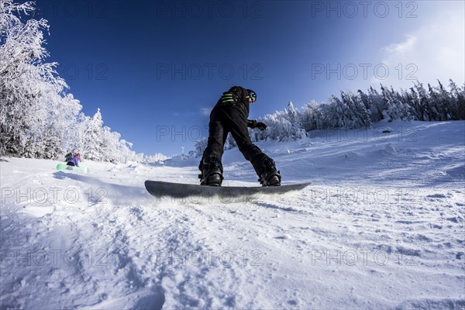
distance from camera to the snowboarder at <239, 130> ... 292.1 centimeters
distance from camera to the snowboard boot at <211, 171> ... 254.7 centimeters
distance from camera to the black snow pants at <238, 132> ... 292.1 centimeters
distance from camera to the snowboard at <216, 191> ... 240.4 centimeters
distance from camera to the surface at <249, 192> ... 246.8 centimeters
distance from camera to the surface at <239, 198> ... 246.5 centimeters
